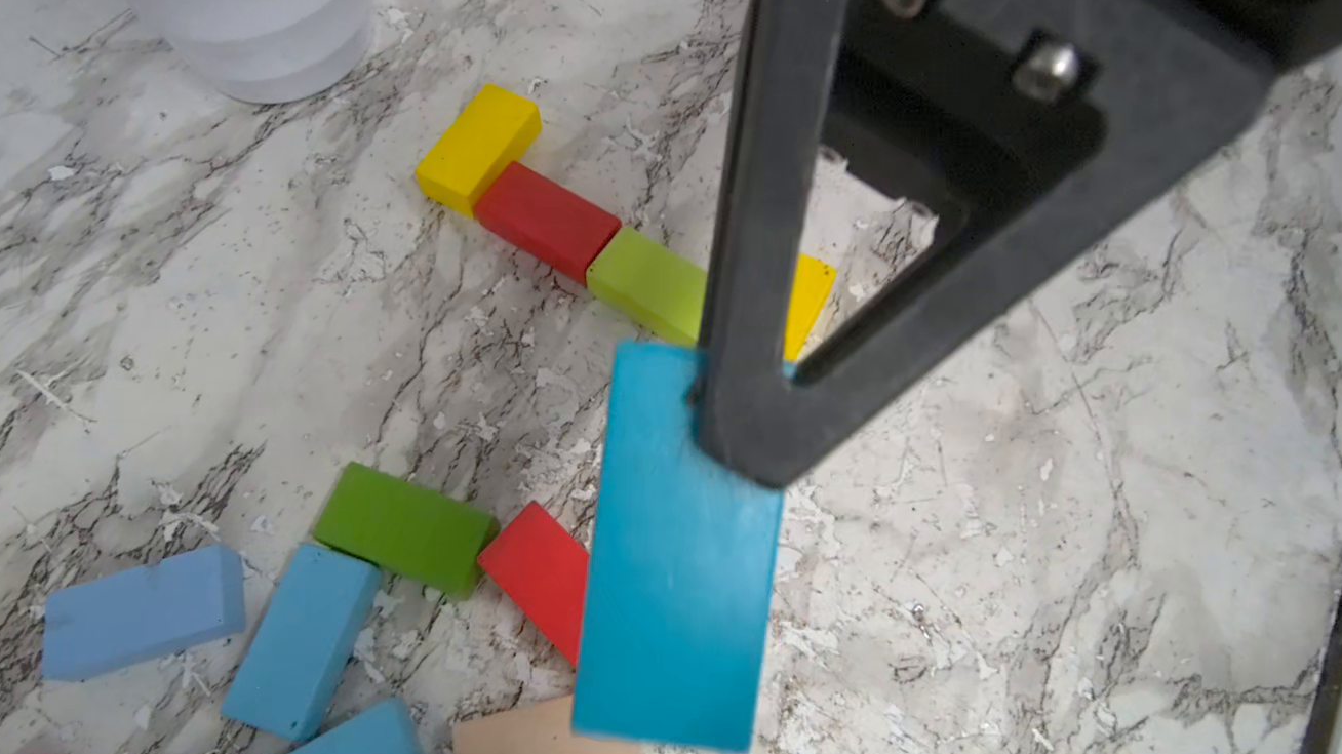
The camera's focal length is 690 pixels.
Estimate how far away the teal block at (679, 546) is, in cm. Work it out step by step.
Actual size: about 2.6 cm
Edges: (594, 536), (776, 558)
Size in the image = sqrt((776 - 594)^2 + (558 - 536)^2) = 183 px
Depth = focal length * actual size / size in the image = 690 * 2.6 / 183 = 9.8 cm
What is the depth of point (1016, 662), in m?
0.250
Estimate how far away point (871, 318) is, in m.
0.097
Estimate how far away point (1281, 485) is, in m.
0.276
